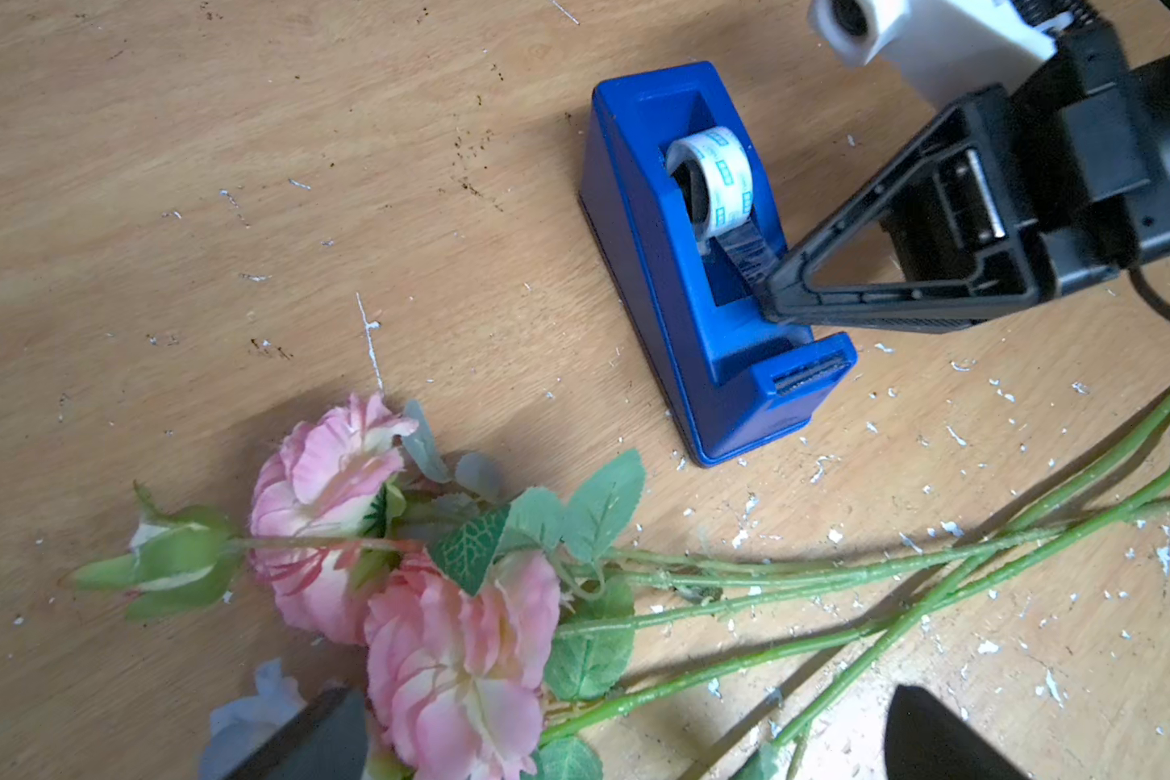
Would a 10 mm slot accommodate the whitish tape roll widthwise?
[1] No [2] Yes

[1] No

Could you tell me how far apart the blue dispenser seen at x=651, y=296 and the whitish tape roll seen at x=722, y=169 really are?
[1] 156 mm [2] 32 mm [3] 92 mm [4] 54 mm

[4] 54 mm

